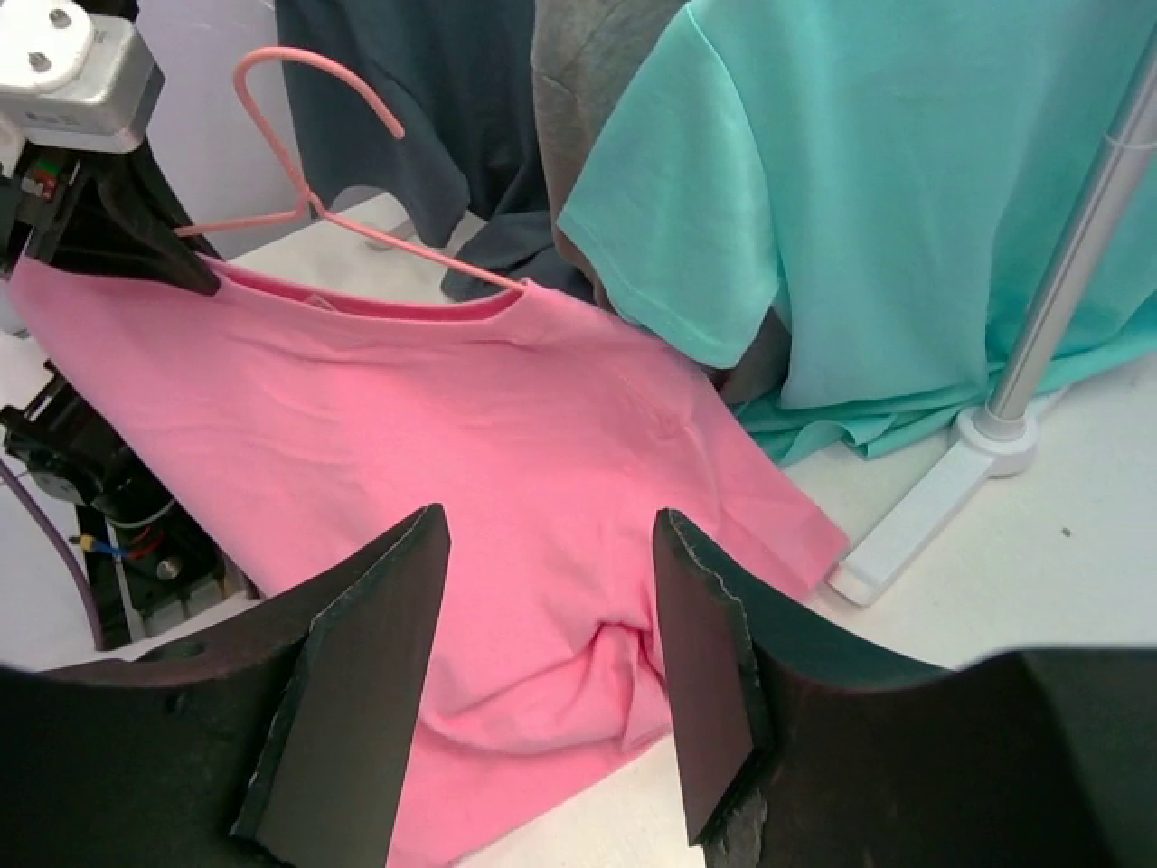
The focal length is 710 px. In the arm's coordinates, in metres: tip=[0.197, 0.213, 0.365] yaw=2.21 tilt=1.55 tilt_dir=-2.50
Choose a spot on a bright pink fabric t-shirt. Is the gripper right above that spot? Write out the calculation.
Bright pink fabric t-shirt: at (299, 416)
Spot straight below the gripper: (625, 824)
Offset right in the picture ~ -0.187 m
Offset up in the picture ~ 0.200 m
Picture right, in the arm's axes = (cos(yaw), sin(yaw)) = (cos(2.21), sin(2.21)) = (-0.597, 0.803)
Picture up, in the arm's axes = (-sin(yaw), cos(yaw)) = (-0.803, -0.597)
Move = offset right * picture right + offset up * picture up = -0.187 * (-0.597, 0.803) + 0.200 * (-0.803, -0.597) = (-0.049, -0.270) m
New position = tip + move = (0.197, 0.213) + (-0.049, -0.270) = (0.148, -0.057) m
Distance to move = sqrt((-0.049)**2 + (-0.270)**2) = 0.274 m
Lined up (within 0.02 m)? 0.274 >= 0.02, so no
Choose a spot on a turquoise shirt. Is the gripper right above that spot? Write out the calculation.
Turquoise shirt: at (865, 167)
Spot straight below the gripper: (625, 824)
Offset right in the picture ~ 0.137 m
Offset up in the picture ~ 0.240 m
Picture right, in the arm's axes = (cos(yaw), sin(yaw)) = (cos(2.21), sin(2.21)) = (-0.597, 0.803)
Picture up, in the arm's axes = (-sin(yaw), cos(yaw)) = (-0.803, -0.597)
Move = offset right * picture right + offset up * picture up = 0.137 * (-0.597, 0.803) + 0.240 * (-0.803, -0.597) = (-0.275, -0.033) m
New position = tip + move = (0.197, 0.213) + (-0.275, -0.033) = (-0.078, 0.180) m
Distance to move = sqrt((-0.275)**2 + (-0.033)**2) = 0.277 m
Lined up (within 0.02 m)? 0.277 >= 0.02, so no
